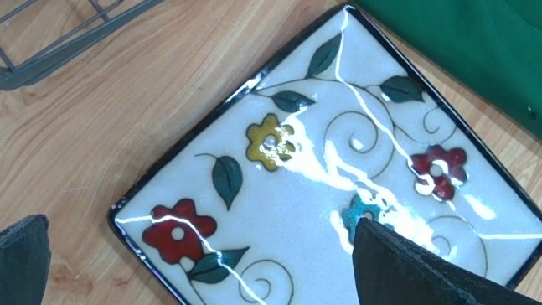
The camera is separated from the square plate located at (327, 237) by 13.7 inches.
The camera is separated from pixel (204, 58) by 14.0 inches.
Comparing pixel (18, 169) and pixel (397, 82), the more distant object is pixel (397, 82).
